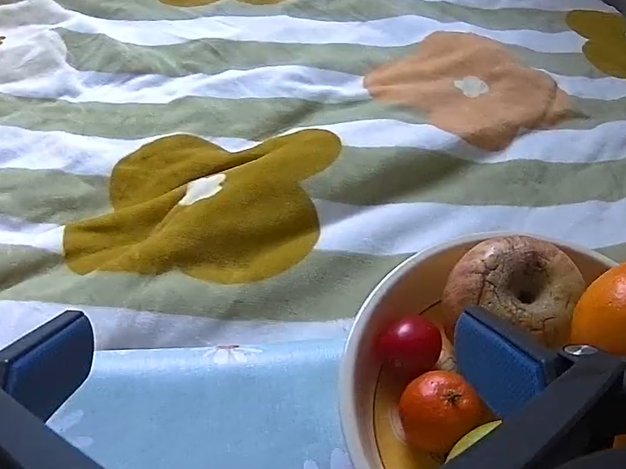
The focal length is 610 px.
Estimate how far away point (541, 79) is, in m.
0.80
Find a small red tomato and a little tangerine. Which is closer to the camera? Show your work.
Small red tomato: pixel (409, 336), depth ≈ 27.2 cm
Little tangerine: pixel (442, 409), depth ≈ 24.1 cm
Comparison: 24.1 < 27.2
Closer to the camera: little tangerine
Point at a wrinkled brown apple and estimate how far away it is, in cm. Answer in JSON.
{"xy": [515, 287], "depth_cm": 25.4}
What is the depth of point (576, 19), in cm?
97.3
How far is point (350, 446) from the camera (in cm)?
22.7
